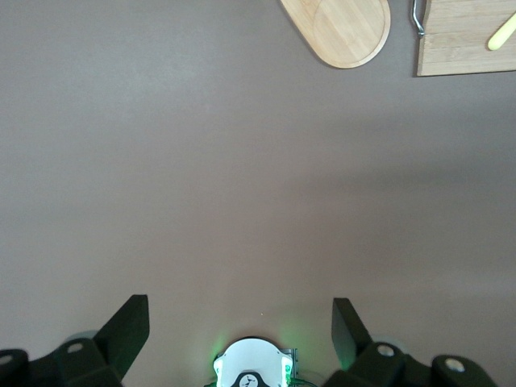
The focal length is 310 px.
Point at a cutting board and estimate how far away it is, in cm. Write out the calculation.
Position in the image: (347, 31)
Opposite edges: (301, 34), (388, 34)
Span in pixels = 388 - 301 = 87 px
Physical span: about 14.5 cm
Distance = focal length * physical span / span in pixels = 310 * 14.5 / 87 = 51.7 cm
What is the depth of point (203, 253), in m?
0.67
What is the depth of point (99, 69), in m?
0.55
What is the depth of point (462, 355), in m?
0.74
